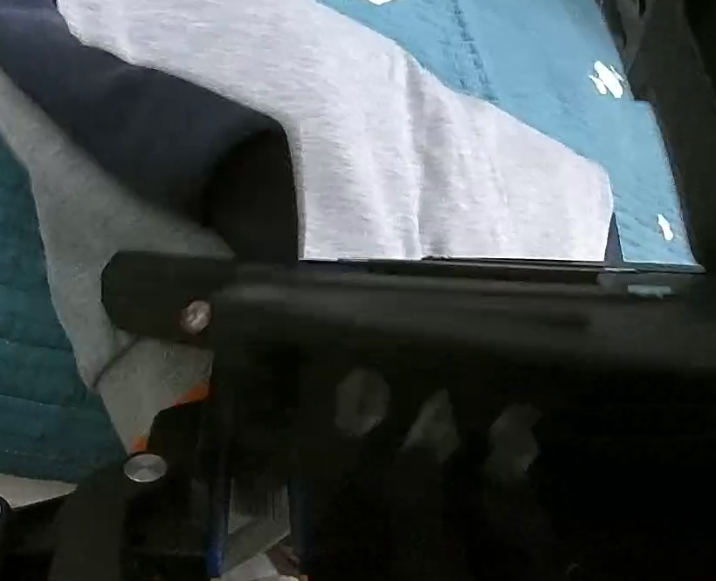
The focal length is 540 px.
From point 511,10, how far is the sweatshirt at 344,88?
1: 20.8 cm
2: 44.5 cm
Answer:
2
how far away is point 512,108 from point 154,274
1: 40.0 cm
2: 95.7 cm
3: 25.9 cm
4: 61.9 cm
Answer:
1
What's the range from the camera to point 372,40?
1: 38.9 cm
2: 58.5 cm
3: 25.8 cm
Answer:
3
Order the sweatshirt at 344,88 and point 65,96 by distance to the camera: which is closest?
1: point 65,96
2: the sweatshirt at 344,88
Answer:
1
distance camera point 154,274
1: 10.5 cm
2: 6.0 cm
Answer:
1
